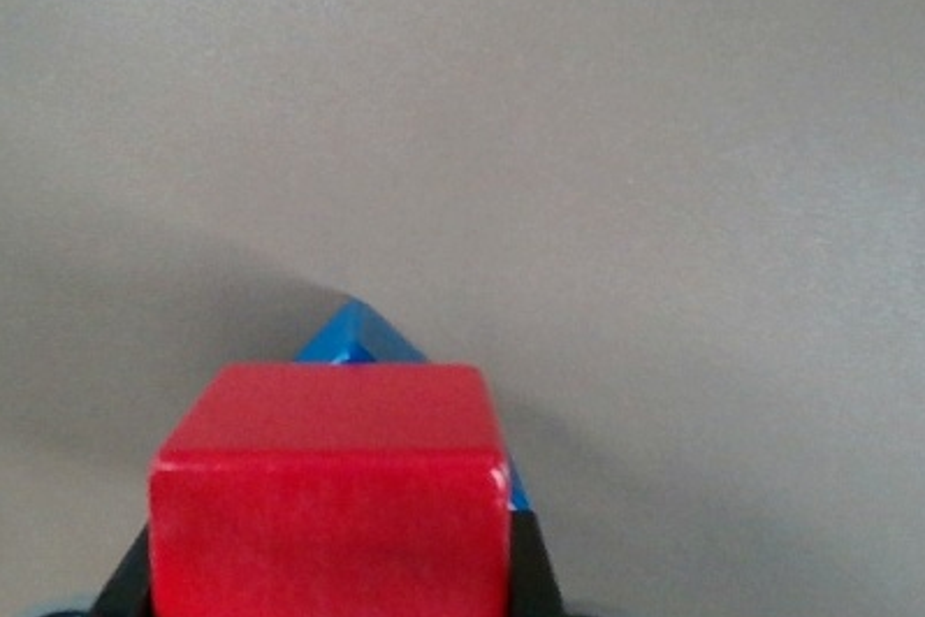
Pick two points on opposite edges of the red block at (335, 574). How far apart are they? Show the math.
Physical size ≈ 4.9 cm
Edges: (154, 574), (506, 574)
Size in pixels = 506 - 154 = 352 px
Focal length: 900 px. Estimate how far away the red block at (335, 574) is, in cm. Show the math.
Depth = focal length · physical size / size in pixels = 900 · 4.9 / 352 = 12.5 cm
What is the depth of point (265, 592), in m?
0.124
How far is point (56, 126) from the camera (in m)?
0.208
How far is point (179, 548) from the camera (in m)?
0.123
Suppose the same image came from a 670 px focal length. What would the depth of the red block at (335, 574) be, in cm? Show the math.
Depth = focal length · physical size / size in pixels = 670 · 4.9 / 352 = 9.3 cm
